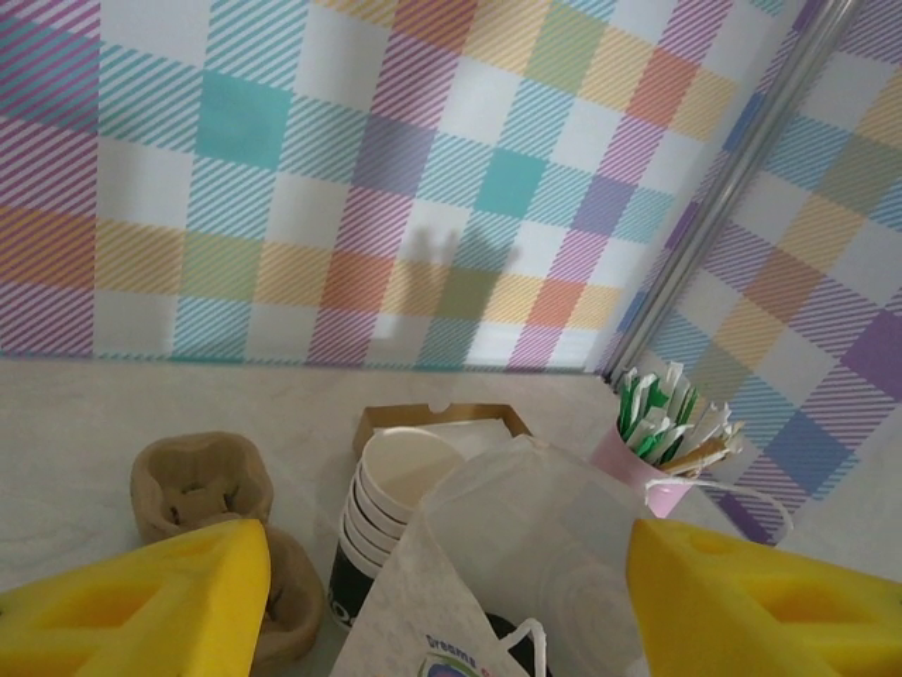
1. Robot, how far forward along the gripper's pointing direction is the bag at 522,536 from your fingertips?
21.1 cm
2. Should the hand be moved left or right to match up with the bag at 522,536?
Right
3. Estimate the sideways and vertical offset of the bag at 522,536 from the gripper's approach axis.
Right by 5.4 cm and down by 21.2 cm
